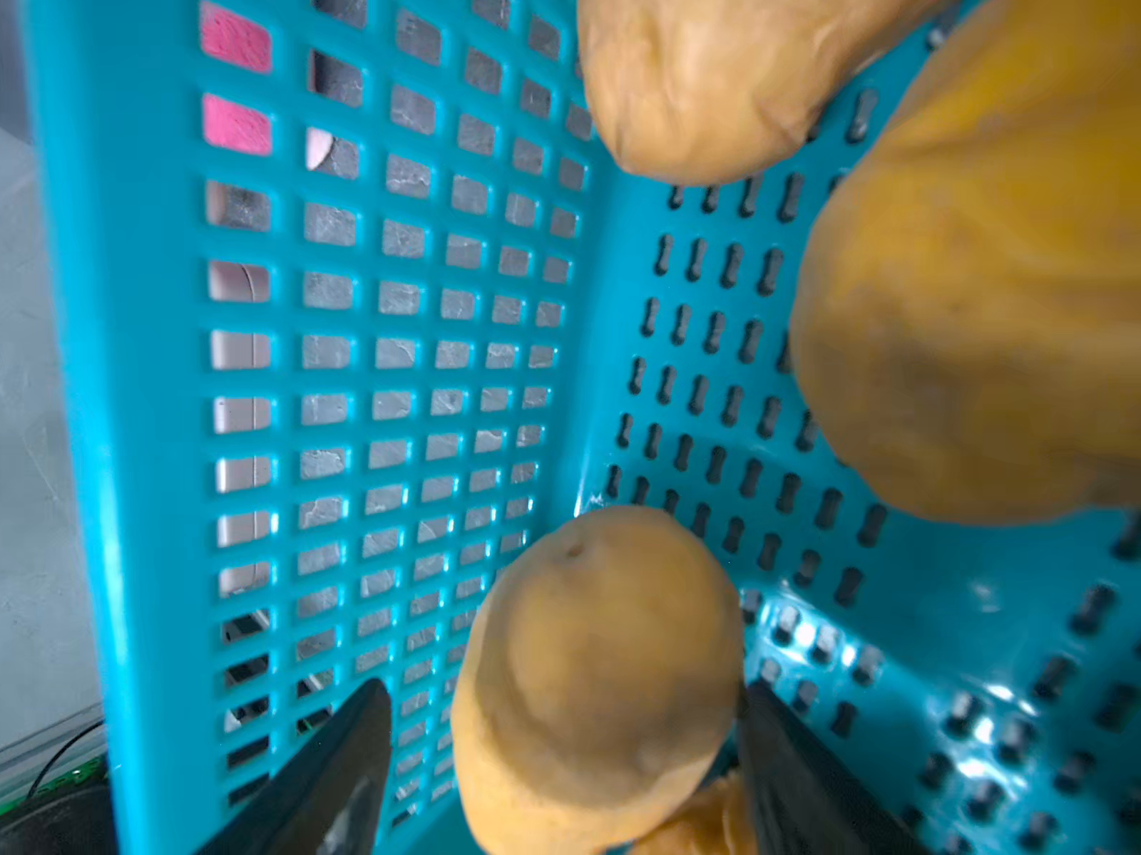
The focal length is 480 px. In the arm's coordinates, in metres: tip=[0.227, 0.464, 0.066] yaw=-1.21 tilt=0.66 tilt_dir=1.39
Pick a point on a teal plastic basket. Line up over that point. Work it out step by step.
Teal plastic basket: pixel (516, 360)
Where the gripper would land: (573, 701)
Gap right in the picture ~ -0.032 m
Gap up in the picture ~ 0.062 m
Picture right, in the arm's axes = (cos(yaw), sin(yaw)) = (cos(-1.21), sin(-1.21)) = (0.353, -0.936)
Picture up, in the arm's axes = (-sin(yaw), cos(yaw)) = (0.936, 0.353)
Move = gap right * picture right + gap up * picture up = -0.032 * (0.353, -0.936) + 0.062 * (0.936, 0.353) = (0.047, 0.052) m
New position = tip + move = (0.227, 0.464) + (0.047, 0.052) = (0.274, 0.516) m
Distance to move = sqrt(0.047**2 + 0.052**2) = 0.070 m
Already lined up (within 0.02 m)? 0.070 >= 0.02, so no
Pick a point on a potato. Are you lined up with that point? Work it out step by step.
Potato: pixel (630, 755)
Where the gripper would land: (573, 701)
Gap right in the picture ~ 0.016 m
Gap up in the picture ~ -0.001 m
Picture right, in the arm's axes = (cos(yaw), sin(yaw)) = (cos(-1.21), sin(-1.21)) = (0.353, -0.936)
Picture up, in the arm's axes = (-sin(yaw), cos(yaw)) = (0.936, 0.353)
Move = gap right * picture right + gap up * picture up = 0.016 * (0.353, -0.936) + (-0.001) * (0.936, 0.353) = (0.005, -0.015) m
New position = tip + move = (0.227, 0.464) + (0.005, -0.015) = (0.232, 0.449) m
Distance to move = sqrt(0.005**2 + (-0.015)**2) = 0.016 m
Lined up (within 0.02 m)? 0.016 < 0.02, so yes
